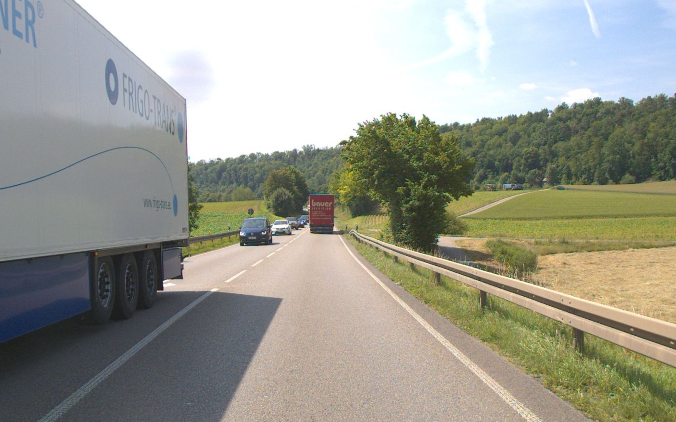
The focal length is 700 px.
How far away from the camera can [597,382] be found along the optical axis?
664 cm

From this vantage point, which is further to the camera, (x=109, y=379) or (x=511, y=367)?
(x=511, y=367)

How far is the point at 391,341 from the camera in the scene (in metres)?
8.76

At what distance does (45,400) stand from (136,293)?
5601 millimetres

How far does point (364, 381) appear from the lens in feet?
21.9

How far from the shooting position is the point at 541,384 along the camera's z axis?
263 inches

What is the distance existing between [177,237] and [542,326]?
7.49 m

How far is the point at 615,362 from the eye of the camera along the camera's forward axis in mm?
6929

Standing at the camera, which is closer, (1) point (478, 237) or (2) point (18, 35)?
(2) point (18, 35)

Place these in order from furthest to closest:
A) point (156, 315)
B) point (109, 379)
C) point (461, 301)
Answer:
1. point (461, 301)
2. point (156, 315)
3. point (109, 379)

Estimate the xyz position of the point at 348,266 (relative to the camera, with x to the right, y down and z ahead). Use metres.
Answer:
(0.34, 1.80, 23.63)

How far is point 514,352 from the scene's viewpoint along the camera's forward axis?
818cm

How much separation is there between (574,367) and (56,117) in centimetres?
600

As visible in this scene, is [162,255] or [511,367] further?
[162,255]

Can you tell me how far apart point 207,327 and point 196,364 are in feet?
8.15

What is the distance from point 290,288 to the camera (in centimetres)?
1560

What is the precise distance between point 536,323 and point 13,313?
21.1 feet

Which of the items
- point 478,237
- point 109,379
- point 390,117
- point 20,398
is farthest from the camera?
point 478,237

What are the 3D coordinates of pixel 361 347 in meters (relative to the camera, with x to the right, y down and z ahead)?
(0.29, 1.59, 8.52)

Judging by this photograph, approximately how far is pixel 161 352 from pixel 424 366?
299 centimetres

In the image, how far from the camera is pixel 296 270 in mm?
21307

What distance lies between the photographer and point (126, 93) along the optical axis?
1041 cm

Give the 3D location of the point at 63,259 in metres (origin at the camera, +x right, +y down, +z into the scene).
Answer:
(-3.17, 0.54, 7.94)
